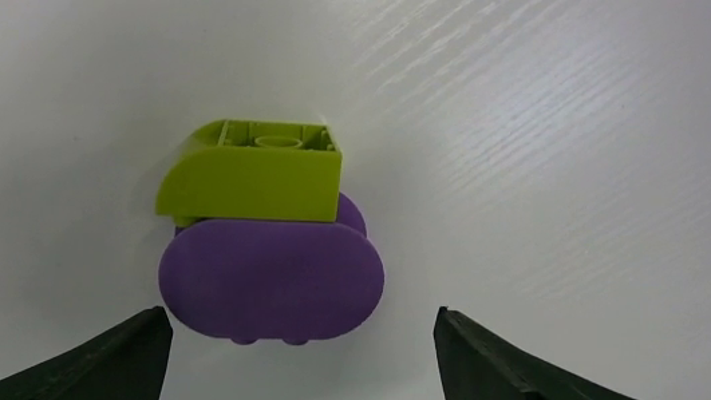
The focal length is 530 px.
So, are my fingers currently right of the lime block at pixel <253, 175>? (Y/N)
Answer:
Y
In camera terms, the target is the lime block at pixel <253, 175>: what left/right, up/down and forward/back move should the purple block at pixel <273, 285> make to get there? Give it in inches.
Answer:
left: 0.2 inches, up: 1.1 inches, back: 0.5 inches
